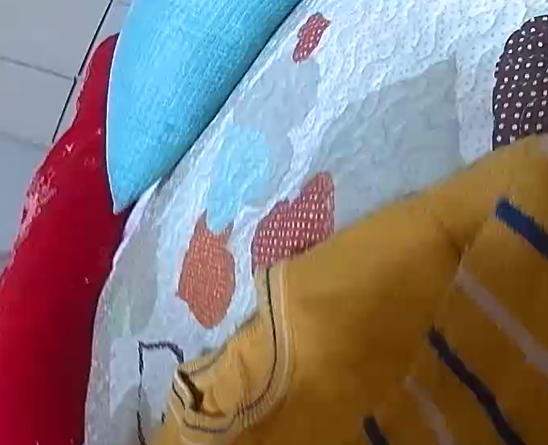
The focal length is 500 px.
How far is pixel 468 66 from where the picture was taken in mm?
198

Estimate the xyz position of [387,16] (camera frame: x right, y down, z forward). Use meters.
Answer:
(0.063, -0.122, 0.262)

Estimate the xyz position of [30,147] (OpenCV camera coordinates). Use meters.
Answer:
(-1.190, -0.440, 2.252)

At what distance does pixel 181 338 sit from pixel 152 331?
66 mm

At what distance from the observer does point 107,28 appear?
1923 millimetres

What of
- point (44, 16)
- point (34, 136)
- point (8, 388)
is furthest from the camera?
point (34, 136)

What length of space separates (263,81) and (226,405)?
0.254m

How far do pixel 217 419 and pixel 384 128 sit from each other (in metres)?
0.179

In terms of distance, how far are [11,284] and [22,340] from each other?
115 mm

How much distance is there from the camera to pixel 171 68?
1.430 feet

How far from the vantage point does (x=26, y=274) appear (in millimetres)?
680

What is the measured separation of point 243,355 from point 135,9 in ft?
1.261

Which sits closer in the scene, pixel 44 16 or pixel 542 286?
pixel 542 286

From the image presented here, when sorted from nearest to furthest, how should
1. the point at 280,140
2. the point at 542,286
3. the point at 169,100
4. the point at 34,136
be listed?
the point at 542,286
the point at 280,140
the point at 169,100
the point at 34,136

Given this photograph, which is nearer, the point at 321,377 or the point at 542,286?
the point at 542,286

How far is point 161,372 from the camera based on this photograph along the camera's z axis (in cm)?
41.3

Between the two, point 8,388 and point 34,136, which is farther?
point 34,136

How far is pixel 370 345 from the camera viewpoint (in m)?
0.178

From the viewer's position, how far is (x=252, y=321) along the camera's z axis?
0.828 ft

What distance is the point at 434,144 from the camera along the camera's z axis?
0.668 ft

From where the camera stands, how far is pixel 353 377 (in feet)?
0.588

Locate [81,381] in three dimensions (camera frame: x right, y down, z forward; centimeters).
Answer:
(-26.8, 20.9, 61.8)

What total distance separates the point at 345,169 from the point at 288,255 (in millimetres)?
59
